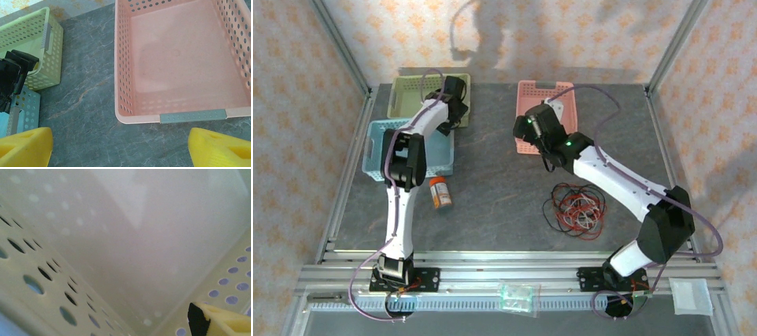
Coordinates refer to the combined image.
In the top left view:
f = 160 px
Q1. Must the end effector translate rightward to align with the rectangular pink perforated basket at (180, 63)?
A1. yes

